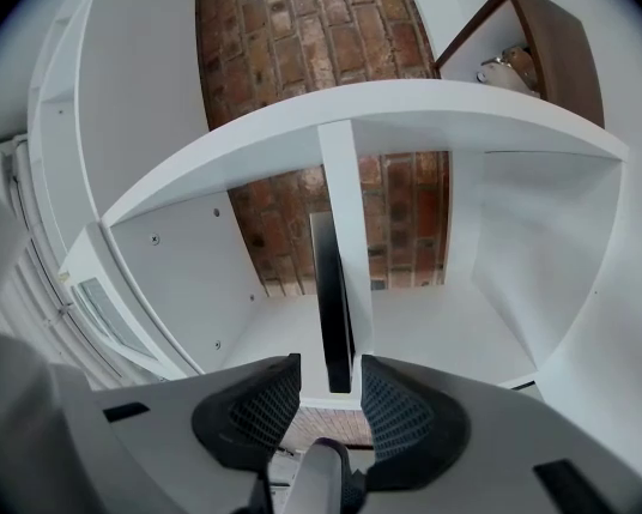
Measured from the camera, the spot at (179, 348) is 0.19 metres away.
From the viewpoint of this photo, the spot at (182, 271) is 0.22 metres away.
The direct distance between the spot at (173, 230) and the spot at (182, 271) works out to 0.06 metres.
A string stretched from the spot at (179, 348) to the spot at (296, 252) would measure 0.31 metres.
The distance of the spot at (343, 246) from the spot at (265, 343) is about 0.28 metres.
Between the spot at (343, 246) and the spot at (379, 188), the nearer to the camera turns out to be the spot at (343, 246).
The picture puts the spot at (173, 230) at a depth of 0.21 metres.
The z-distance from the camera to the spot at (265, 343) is 0.29 metres.
